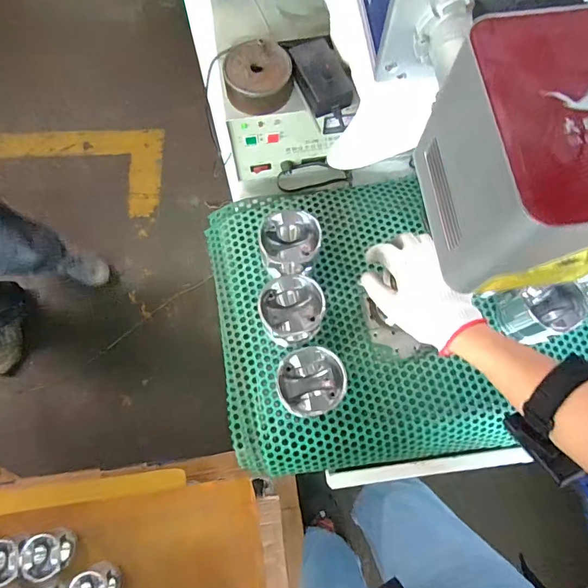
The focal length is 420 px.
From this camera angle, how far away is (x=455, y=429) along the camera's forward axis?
535mm

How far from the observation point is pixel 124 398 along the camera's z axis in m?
1.24

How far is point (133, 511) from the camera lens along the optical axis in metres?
0.93

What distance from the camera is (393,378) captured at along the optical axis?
1.784 ft

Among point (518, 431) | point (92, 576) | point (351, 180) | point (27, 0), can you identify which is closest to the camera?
point (518, 431)

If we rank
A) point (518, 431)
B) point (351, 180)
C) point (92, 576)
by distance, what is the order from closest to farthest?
point (518, 431), point (351, 180), point (92, 576)

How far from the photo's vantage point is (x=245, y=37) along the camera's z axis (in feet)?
1.79

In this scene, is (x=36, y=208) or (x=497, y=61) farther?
(x=36, y=208)

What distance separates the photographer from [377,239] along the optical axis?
1.972 ft

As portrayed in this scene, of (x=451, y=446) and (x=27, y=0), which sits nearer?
(x=451, y=446)

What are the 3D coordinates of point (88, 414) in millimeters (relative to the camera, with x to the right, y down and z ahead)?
(-595, 350, 1218)

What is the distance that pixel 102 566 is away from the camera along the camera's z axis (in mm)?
833

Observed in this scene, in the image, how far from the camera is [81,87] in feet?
5.36

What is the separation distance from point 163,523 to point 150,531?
0.03m

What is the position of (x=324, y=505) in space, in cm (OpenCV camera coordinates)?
(8.4, 58.9, 117.2)

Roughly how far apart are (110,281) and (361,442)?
1.09 metres

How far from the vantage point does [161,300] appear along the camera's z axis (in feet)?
4.39

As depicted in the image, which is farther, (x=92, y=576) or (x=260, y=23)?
(x=92, y=576)

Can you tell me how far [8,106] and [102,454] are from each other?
1241 mm

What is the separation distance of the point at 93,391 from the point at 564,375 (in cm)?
123.4

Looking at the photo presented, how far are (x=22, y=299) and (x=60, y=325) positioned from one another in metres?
0.13

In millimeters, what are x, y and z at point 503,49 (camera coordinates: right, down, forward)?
(103, -120, 206)

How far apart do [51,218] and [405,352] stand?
4.961 ft
